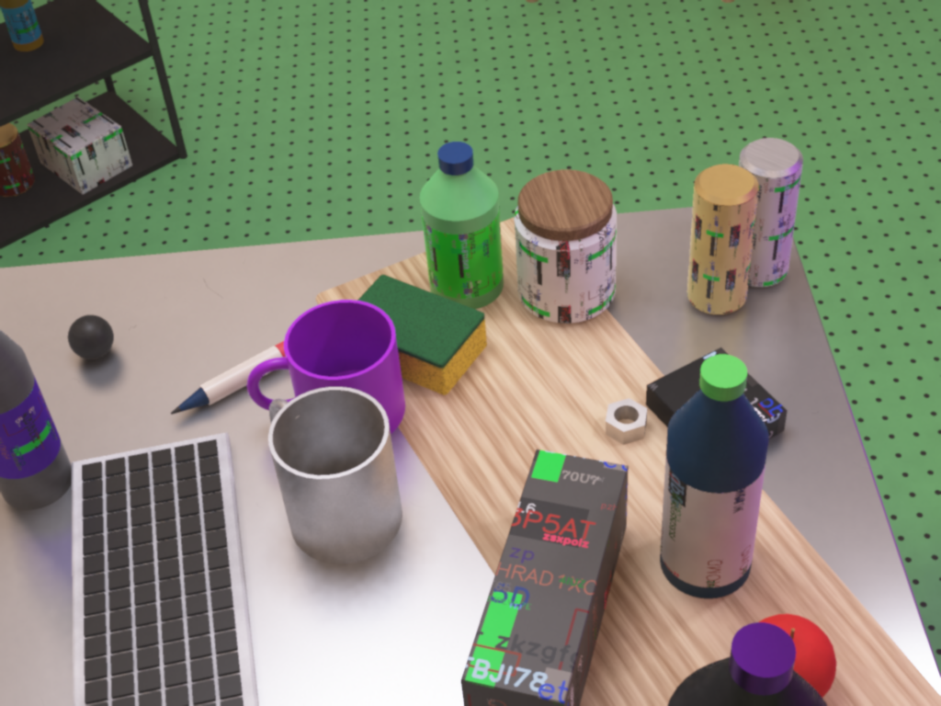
What depth would a depth sensor at the camera report for the box near [549, 586], in inches? Just the number.
Answer: 38.4
i need the depth for the marker near [228, 381]
Use inches. Just the number.
Answer: 47.8
distance from the box near [549, 586] to the bottle near [713, 484], in inches? Just the number.
Answer: 5.2
Could you check if the bottle near [713, 484] is closer to the camera than 83 inches?
Answer: Yes.
Point [705, 583] closer than point [240, 379]?
Answer: Yes.
From the camera, how far is point [0, 366], in inches? Just the number.
Answer: 41.3
Judge whether point [733, 583] lies more than 25 inches away from the camera.
Answer: Yes.
In this picture, how far from the camera is point [107, 630], in inches? Just the number.
Answer: 41.2
